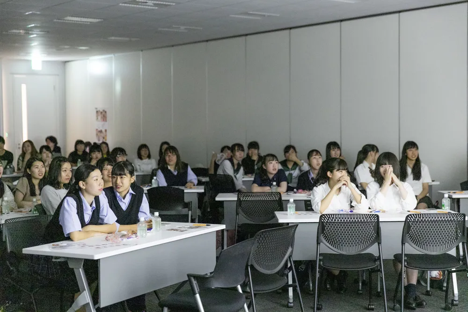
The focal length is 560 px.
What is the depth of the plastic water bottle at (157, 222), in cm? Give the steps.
Endpoints: (156, 211), (157, 231)
Physical size ≈ 16.4 cm
Apparent size = √((157 − 156)² + (231 − 211)²) = 20 px
Depth = focal length × physical size / apparent size = 560 × 16.4 / 20 = 459.2 cm
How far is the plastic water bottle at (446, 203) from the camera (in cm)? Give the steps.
Endpoints: (446, 193), (445, 210)
Physical size ≈ 18.5 cm
Apparent size = √((446 − 445)² + (210 − 193)²) = 17 px
Depth = focal length × physical size / apparent size = 560 × 18.5 / 17 = 609.4 cm
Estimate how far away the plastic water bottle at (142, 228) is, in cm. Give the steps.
Endpoints: (142, 217), (141, 237)
Physical size ≈ 15.8 cm
Apparent size = √((142 − 141)² + (237 − 217)²) = 20 px
Depth = focal length × physical size / apparent size = 560 × 15.8 / 20 = 442.4 cm
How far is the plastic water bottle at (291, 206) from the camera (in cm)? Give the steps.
Endpoints: (291, 198), (291, 214)
Physical size ≈ 16.7 cm
Apparent size = 214 − 198 = 16 px
Depth = focal length × physical size / apparent size = 560 × 16.7 / 16 = 584.5 cm
